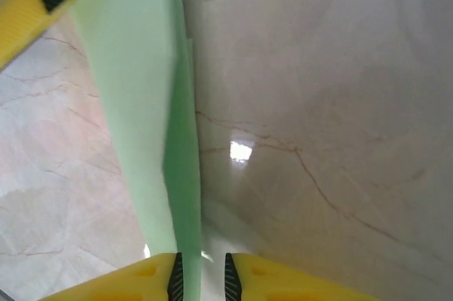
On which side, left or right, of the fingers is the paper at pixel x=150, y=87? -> Left for the paper at pixel x=150, y=87.
